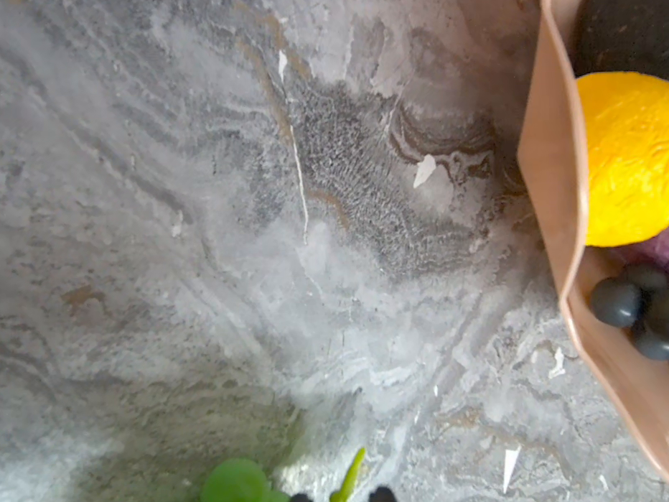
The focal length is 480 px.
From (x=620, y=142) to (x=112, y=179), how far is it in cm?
14.0

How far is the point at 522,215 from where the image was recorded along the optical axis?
0.20m

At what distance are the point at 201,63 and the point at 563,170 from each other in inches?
3.80

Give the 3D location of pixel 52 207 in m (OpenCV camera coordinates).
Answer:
(-0.067, -0.010, 0.116)

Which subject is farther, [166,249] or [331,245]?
[331,245]

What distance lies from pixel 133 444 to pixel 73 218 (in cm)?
5.8

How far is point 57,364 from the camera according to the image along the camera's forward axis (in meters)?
0.12

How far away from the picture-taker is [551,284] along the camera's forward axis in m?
0.22

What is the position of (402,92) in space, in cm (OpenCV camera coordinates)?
(2.3, -5.0, 16.3)

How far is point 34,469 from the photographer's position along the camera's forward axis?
0.12 metres

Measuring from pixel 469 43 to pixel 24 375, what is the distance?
16.9 centimetres

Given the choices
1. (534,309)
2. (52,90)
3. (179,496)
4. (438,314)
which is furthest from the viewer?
(534,309)

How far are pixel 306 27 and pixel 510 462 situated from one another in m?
0.19

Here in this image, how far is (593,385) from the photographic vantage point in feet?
0.80

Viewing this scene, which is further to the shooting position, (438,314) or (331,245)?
(438,314)

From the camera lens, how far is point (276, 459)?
15.5 centimetres

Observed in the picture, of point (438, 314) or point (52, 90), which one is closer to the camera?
point (52, 90)

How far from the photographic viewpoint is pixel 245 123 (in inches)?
5.40

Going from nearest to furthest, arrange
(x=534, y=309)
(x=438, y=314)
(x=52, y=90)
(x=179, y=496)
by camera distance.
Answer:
(x=52, y=90) < (x=179, y=496) < (x=438, y=314) < (x=534, y=309)

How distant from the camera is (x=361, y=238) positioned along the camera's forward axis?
0.531 feet

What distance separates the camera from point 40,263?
11.6 cm

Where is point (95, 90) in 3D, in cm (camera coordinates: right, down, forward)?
(-5.8, -3.7, 11.8)

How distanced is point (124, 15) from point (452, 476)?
0.620 ft
